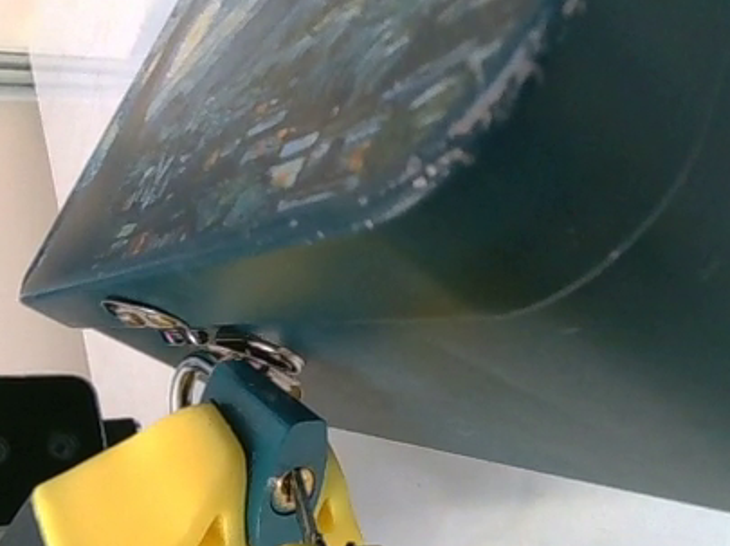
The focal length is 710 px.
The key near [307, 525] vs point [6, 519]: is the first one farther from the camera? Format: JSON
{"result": false}
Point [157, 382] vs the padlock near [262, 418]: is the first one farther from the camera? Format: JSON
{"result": true}
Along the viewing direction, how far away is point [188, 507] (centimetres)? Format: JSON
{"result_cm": 10.3}
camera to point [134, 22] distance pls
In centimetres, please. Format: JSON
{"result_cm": 46.8}
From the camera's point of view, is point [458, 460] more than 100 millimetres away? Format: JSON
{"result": true}
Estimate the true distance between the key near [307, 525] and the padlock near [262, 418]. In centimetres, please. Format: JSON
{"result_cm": 1.8}
